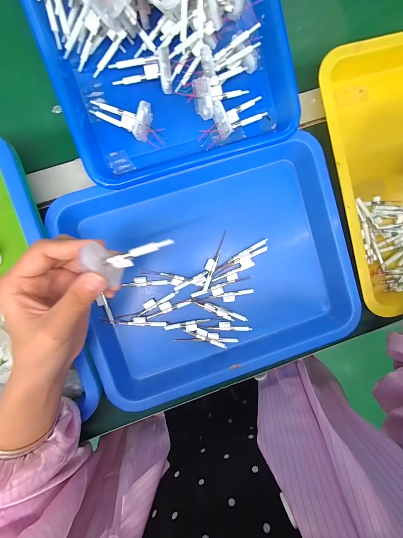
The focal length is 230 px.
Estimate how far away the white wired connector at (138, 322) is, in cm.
29.6
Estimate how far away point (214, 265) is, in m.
0.30
